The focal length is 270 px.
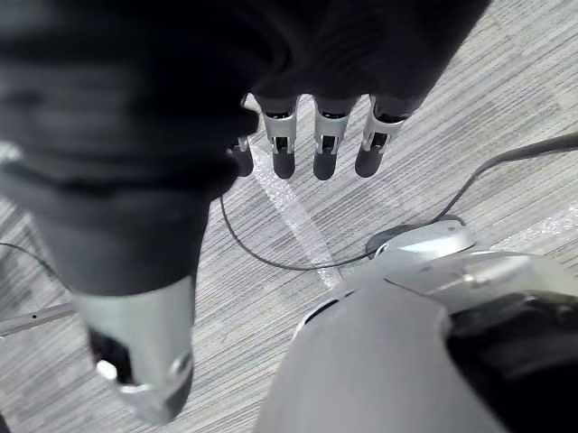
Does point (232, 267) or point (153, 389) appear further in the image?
point (232, 267)

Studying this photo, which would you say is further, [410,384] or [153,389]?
[410,384]

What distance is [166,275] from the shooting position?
62mm

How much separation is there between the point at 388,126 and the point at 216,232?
582mm

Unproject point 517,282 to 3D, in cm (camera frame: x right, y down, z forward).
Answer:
(13.3, 3.3, 15.5)

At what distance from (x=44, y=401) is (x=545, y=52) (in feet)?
5.124

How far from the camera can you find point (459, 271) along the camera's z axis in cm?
18.0

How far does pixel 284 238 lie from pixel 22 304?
0.894 m

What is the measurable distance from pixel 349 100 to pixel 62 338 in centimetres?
108.0

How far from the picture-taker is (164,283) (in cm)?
6.3

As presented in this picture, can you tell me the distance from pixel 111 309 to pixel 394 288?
16.8 cm

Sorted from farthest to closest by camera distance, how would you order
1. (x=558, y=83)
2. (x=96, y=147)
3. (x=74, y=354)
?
(x=74, y=354) > (x=558, y=83) > (x=96, y=147)

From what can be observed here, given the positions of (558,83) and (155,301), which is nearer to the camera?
(155,301)

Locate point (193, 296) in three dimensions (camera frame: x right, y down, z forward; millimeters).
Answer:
(-24, 19, 73)

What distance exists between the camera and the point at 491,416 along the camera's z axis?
7.8 centimetres

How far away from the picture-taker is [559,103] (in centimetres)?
48.1

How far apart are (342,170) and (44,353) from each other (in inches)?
41.38

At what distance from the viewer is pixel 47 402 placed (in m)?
0.860

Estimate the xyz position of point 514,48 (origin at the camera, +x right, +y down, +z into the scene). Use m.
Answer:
(0.420, -0.320, 0.492)

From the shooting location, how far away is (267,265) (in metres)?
0.644

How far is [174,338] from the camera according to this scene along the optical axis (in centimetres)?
7.0

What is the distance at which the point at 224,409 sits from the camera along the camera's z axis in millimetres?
701

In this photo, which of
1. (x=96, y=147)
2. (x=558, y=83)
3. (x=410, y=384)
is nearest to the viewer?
(x=96, y=147)
